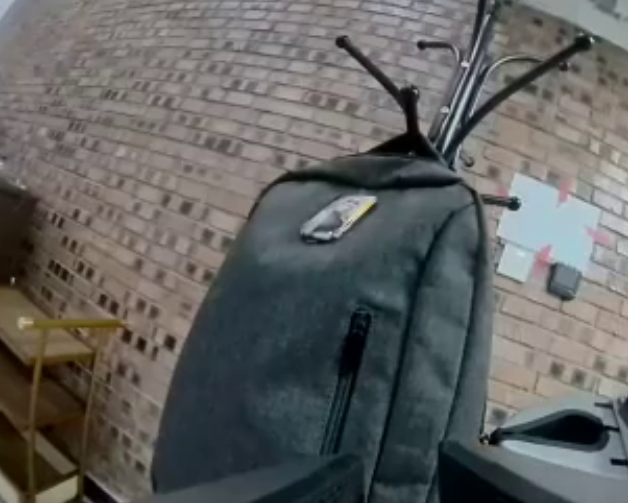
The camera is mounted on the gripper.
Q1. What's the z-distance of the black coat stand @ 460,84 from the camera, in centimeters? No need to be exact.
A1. roughly 40 cm

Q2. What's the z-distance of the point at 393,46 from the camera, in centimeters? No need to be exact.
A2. roughly 101 cm

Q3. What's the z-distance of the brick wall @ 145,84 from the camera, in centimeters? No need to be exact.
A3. roughly 131 cm

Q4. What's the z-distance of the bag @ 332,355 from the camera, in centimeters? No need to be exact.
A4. roughly 20 cm

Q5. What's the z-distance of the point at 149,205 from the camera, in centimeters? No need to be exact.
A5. roughly 114 cm

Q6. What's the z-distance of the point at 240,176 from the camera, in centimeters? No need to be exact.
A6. roughly 104 cm

